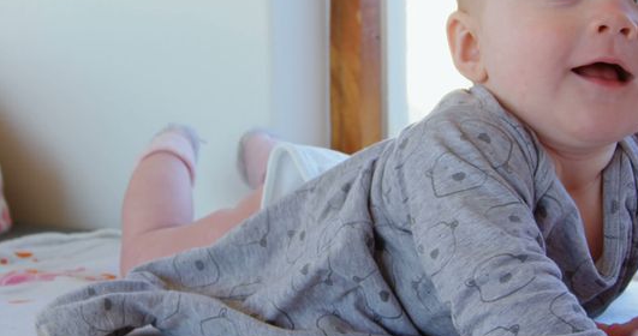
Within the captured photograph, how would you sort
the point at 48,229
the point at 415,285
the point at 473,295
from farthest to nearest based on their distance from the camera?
the point at 48,229 > the point at 415,285 > the point at 473,295

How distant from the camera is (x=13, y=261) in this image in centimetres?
155

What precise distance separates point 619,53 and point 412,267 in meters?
0.23

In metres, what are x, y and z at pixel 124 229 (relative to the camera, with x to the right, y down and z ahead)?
(-0.23, 0.07, 1.36)

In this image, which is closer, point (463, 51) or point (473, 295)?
point (473, 295)

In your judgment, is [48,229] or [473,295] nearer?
[473,295]

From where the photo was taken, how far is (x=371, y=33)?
1.63 metres

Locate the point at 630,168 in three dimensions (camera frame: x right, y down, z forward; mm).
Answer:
(261, 0, 958)

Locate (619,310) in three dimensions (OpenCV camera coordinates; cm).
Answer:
(29, 14, 110)

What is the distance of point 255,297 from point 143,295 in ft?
0.31

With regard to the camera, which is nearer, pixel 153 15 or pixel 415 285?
pixel 415 285

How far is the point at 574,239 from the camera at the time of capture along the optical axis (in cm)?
89

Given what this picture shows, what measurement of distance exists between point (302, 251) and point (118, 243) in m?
0.74

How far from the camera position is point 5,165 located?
199 centimetres

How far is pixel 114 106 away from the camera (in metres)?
1.79

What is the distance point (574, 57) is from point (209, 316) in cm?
37

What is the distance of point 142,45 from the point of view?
174cm

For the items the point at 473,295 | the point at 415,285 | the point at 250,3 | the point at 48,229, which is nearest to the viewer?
the point at 473,295

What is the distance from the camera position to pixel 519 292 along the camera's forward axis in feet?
2.46

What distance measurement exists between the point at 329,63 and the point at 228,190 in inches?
9.2

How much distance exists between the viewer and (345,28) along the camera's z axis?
5.33ft

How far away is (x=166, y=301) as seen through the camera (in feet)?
3.19

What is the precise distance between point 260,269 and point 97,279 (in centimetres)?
42
